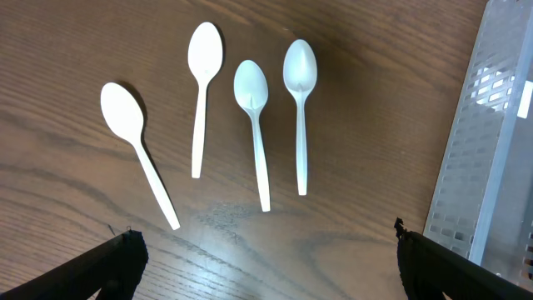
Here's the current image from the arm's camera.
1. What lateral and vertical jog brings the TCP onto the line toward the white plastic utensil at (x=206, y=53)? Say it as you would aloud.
seven centimetres left, then four centimetres up
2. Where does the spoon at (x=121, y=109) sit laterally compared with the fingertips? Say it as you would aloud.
sixteen centimetres left
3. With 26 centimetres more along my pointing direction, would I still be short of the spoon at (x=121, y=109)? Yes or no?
no
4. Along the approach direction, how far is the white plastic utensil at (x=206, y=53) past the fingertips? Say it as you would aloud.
twenty-four centimetres
